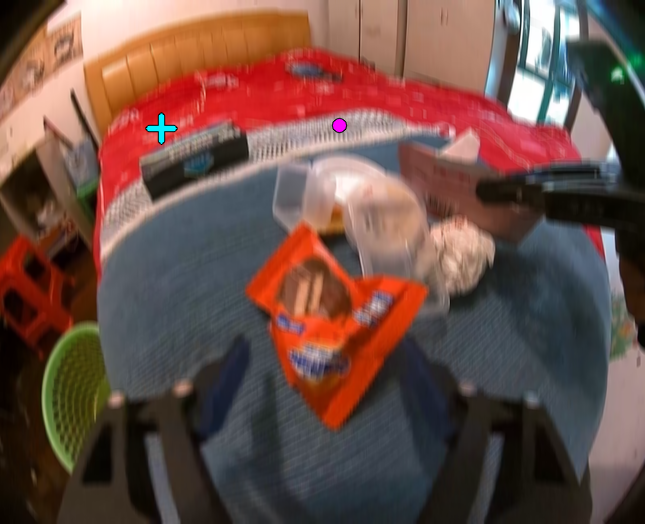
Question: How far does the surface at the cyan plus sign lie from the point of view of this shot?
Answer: 59.0 cm

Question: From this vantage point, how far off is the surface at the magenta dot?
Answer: 44.1 cm

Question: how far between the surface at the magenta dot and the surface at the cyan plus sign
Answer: 61.1 cm

